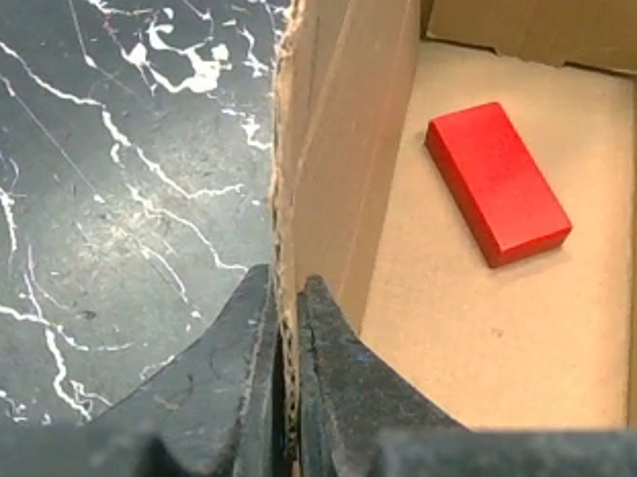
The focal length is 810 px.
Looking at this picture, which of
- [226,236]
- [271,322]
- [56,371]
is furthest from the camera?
[226,236]

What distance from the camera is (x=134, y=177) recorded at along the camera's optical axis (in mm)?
304

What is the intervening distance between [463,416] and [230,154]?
129 millimetres

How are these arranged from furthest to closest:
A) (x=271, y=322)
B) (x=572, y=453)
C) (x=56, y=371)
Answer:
(x=56, y=371) → (x=271, y=322) → (x=572, y=453)

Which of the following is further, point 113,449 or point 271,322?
point 271,322

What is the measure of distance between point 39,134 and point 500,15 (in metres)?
0.185

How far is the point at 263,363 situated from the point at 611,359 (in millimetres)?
205

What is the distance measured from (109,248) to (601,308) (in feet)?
0.575

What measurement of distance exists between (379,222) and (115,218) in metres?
0.099

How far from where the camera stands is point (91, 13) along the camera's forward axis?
332 mm

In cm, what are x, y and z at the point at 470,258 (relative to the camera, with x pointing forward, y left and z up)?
(28.6, -5.3, -0.7)

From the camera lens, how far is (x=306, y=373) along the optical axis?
0.098 m

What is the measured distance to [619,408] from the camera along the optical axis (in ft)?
0.879

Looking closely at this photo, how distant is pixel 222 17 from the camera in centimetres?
33.3

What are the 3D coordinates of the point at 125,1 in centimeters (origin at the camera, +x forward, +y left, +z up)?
(33.5, 8.2, 10.1)

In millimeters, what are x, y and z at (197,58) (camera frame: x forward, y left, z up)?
(325, 50, 74)

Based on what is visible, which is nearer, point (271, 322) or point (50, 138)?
point (271, 322)

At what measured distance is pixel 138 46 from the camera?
1.072ft

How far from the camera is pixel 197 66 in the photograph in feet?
1.061

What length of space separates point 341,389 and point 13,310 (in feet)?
0.729

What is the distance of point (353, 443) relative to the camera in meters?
0.074

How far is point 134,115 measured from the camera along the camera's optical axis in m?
0.314

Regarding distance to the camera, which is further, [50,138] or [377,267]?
[50,138]
